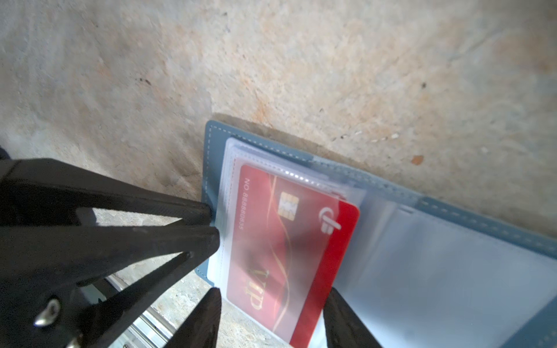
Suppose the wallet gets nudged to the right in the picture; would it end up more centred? No.
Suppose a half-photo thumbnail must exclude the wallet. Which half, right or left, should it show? Left.
